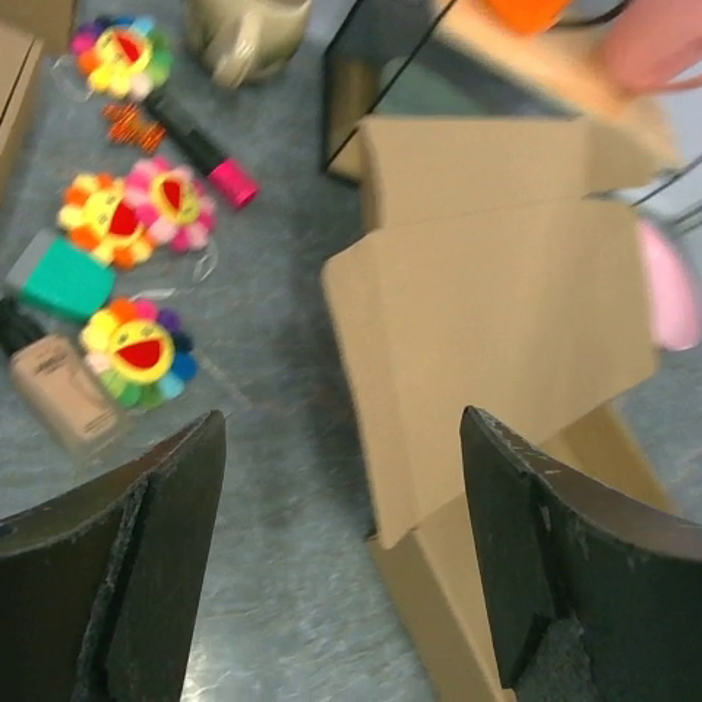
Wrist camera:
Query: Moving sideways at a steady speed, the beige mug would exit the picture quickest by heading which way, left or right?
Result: left
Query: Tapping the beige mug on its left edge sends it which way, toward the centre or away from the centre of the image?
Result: toward the centre
